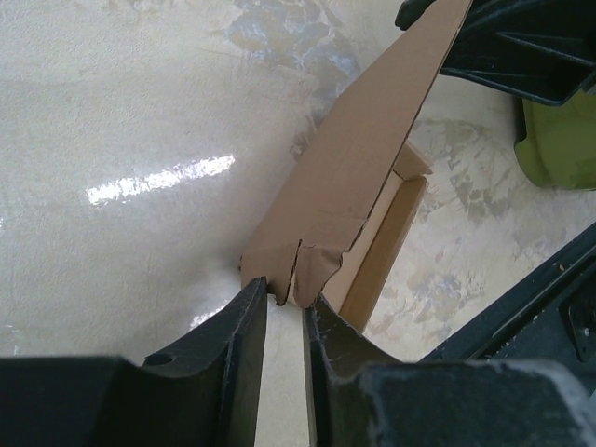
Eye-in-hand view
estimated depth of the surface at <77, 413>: 0.030 m
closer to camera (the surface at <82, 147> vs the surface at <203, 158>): the surface at <82, 147>
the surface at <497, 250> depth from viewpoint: 0.353 m
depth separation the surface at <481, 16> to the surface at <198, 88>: 0.061 m
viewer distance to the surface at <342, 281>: 0.255 m
